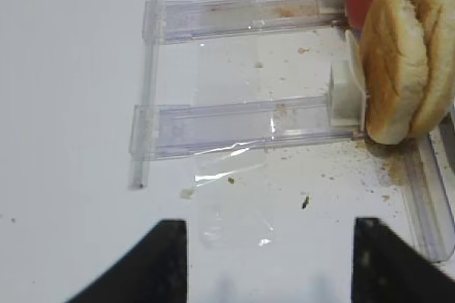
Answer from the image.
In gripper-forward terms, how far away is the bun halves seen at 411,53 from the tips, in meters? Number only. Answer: 0.144
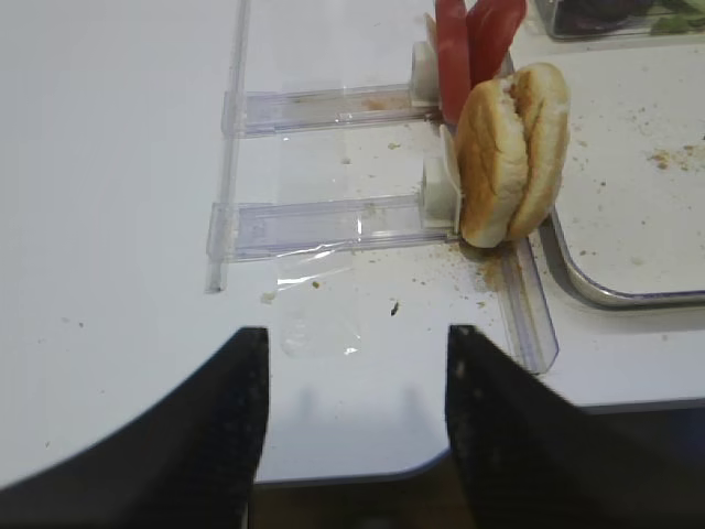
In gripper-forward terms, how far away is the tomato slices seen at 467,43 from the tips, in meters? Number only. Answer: 0.233
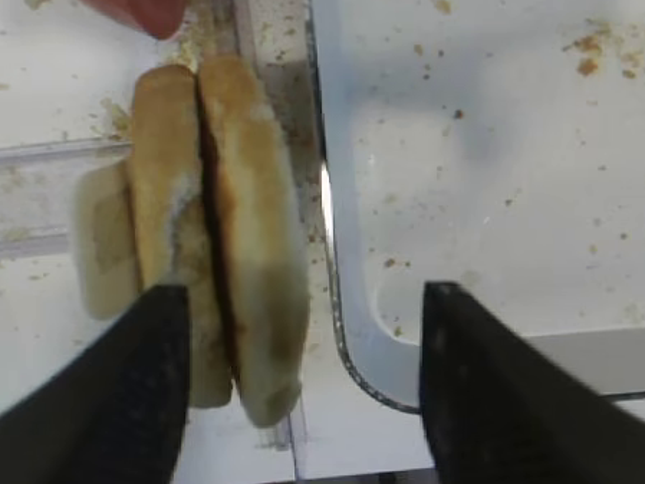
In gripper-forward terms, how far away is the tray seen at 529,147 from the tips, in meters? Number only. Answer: 0.106
